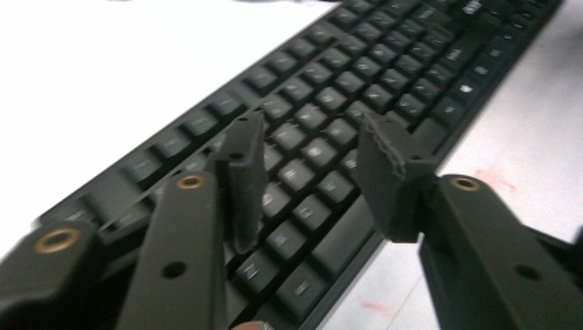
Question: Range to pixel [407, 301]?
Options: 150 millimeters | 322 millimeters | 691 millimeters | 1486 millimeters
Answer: 150 millimeters

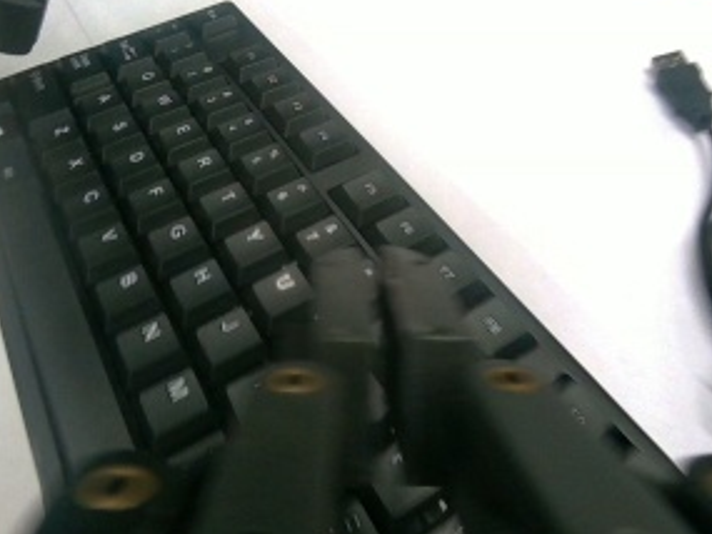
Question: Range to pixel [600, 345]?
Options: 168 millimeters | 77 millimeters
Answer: 168 millimeters

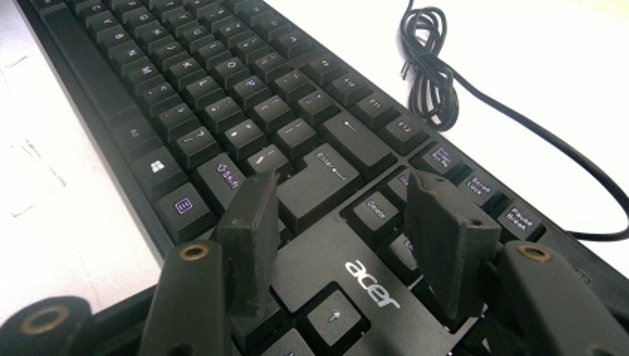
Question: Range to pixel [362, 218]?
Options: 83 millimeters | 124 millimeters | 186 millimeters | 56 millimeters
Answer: 124 millimeters

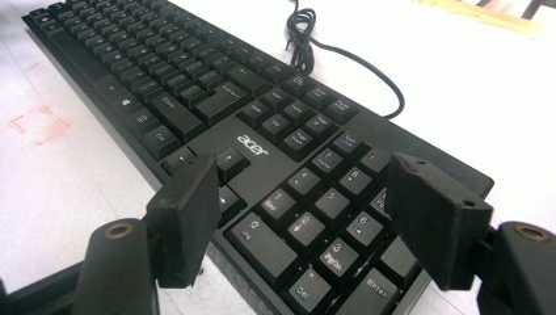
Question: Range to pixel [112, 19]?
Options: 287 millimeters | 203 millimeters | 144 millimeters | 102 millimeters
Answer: 287 millimeters

